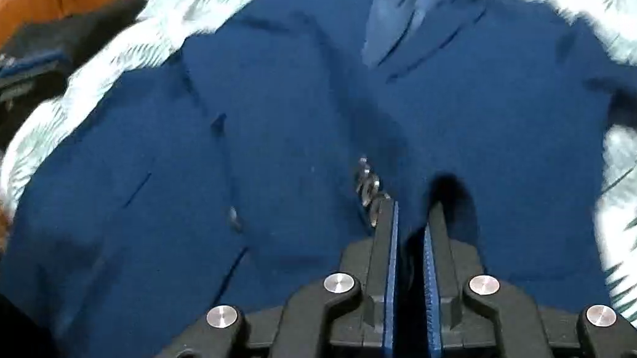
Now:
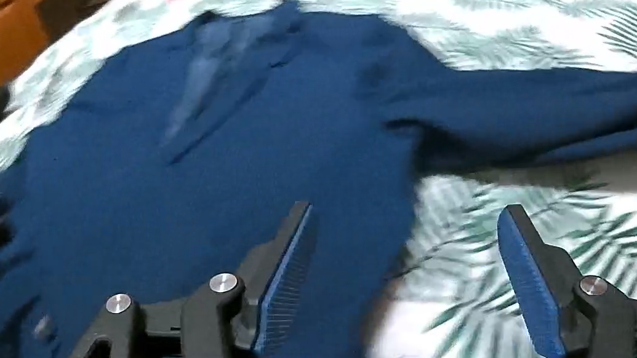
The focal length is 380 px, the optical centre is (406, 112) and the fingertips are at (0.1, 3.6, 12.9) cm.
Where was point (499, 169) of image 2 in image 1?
out of view
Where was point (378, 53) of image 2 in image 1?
[562, 29]
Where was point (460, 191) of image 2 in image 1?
[634, 139]
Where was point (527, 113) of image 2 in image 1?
out of view
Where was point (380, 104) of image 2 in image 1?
[575, 66]
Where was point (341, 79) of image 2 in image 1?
[535, 43]
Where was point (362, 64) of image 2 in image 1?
[552, 35]
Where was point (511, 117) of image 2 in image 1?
out of view
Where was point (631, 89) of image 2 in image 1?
out of view
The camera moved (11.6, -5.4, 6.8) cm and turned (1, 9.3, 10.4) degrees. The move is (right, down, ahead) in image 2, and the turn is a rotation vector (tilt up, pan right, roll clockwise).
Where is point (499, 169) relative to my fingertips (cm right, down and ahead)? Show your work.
Same point in image 1: out of view, so can't triangulate
Estimated depth ≈ 25.8 cm
Right of the camera ≈ 6.5 cm
Down from the camera ≈ 4.0 cm
From the fingertips = (right, down, depth) - fingertips = (6.5, 4.0, 25.8) - (0.1, 3.6, 12.9) = (6.4, 0.4, 12.9) cm
Between the fingers? no
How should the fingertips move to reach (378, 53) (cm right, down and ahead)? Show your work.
Same point in image 1: (562, 29)
Lens distortion: too large to triangulate
Estimated depth ≈ 35.6 cm
Right of the camera = (x - centre x) × depth / focal length = (378 - 406) × 35.6 / 380 = -2.6 cm
Down from the camera = (y - centre y) × depth / focal length = (53 - 112) × 35.6 / 380 = -5.5 cm
From the fingertips = (right, down, depth) - fingertips = (-2.6, -5.5, 35.6) - (0.1, 3.6, 12.9) = (-2.7, -9.1, 22.7) cm
Between the fingers? no
